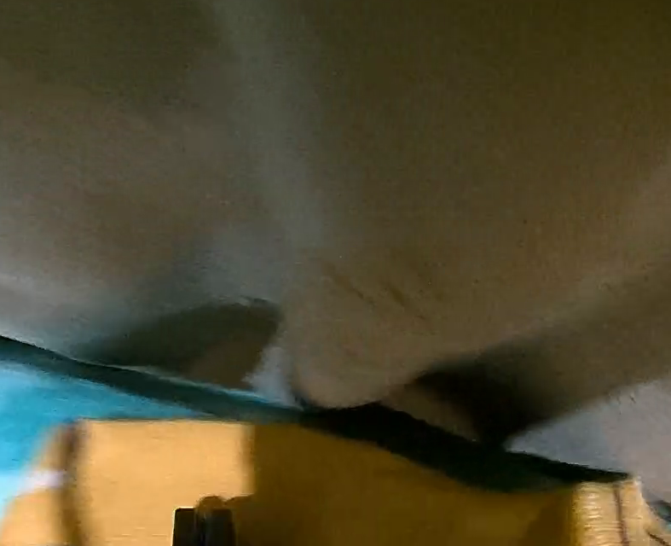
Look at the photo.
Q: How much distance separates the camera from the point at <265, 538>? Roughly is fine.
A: The camera is 0.11 m from the point at <265, 538>.
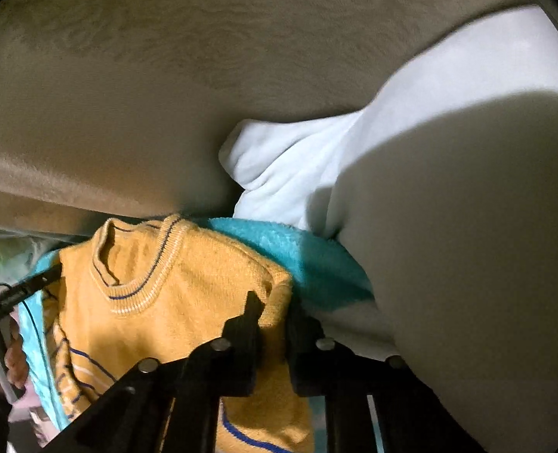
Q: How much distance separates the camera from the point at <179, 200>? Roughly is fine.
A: The camera is 0.16 m from the point at <179, 200>.
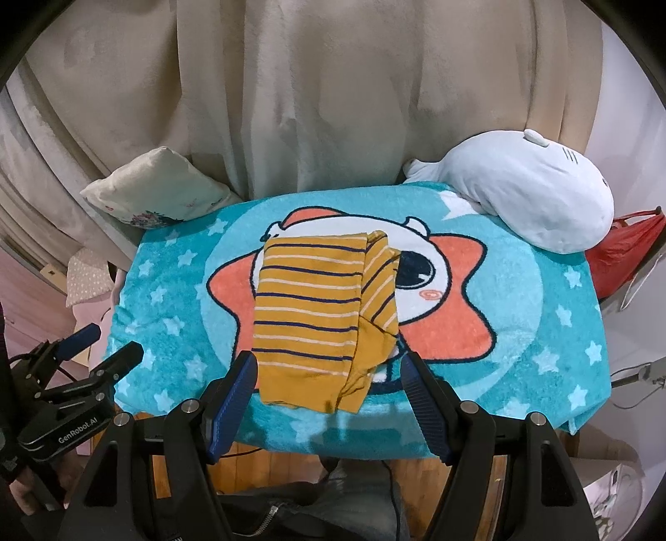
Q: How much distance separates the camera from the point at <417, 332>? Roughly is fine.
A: The camera is 0.37 m from the point at <417, 332>.
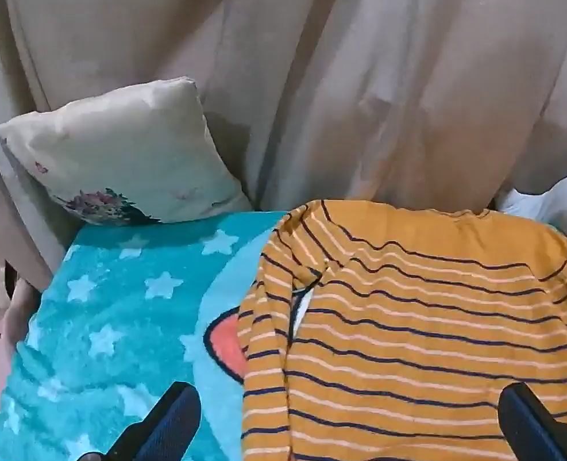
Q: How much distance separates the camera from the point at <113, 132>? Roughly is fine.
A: The camera is 0.36 m from the point at <113, 132>.
